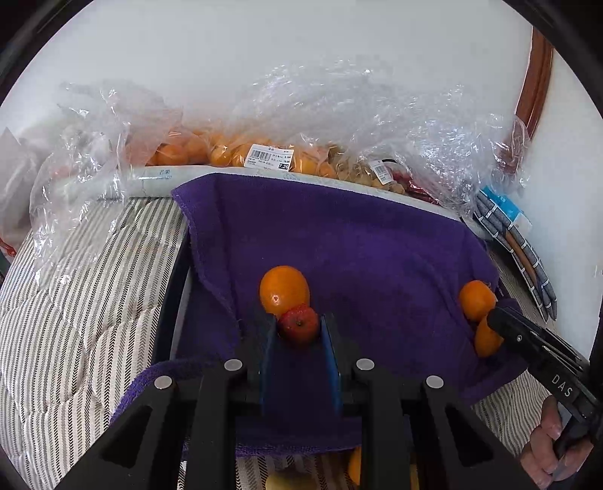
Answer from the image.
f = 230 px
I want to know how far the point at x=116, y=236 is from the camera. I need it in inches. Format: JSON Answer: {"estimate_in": 6.6}
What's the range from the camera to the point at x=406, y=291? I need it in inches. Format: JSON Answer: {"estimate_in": 7.5}
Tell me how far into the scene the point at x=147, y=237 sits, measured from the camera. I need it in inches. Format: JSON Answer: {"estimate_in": 7.0}
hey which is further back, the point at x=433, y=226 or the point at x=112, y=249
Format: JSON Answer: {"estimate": "point at x=433, y=226"}
